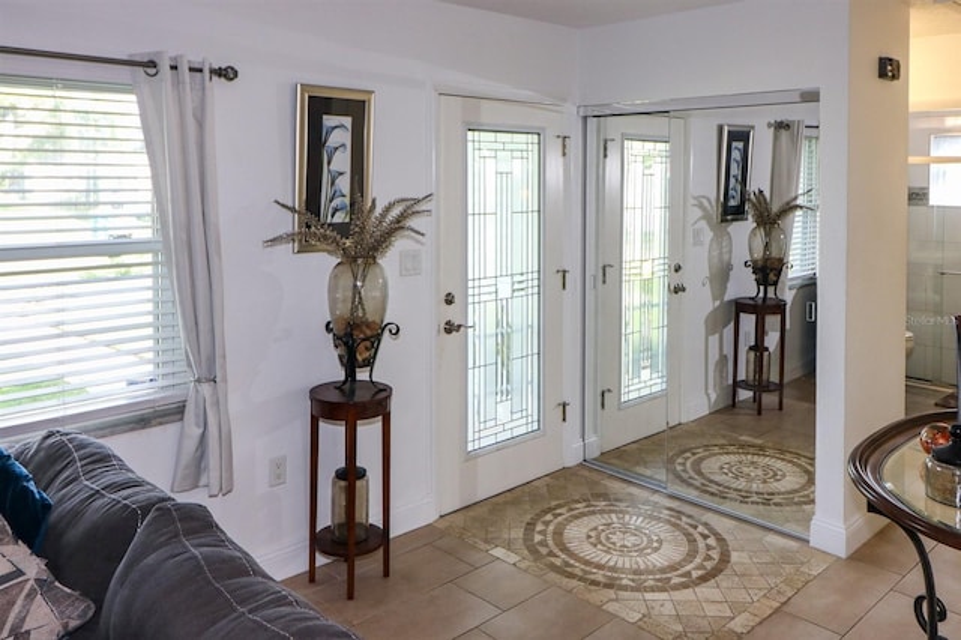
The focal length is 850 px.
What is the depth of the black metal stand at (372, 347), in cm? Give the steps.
Endpoints: (325, 330), (400, 330)
Physical span ≈ 29.3 cm
Span in the image = 400 - 325 = 75 px
Distance from the camera = focal length × physical span / span in the image = 850 × 29.3 / 75 = 332.1 cm
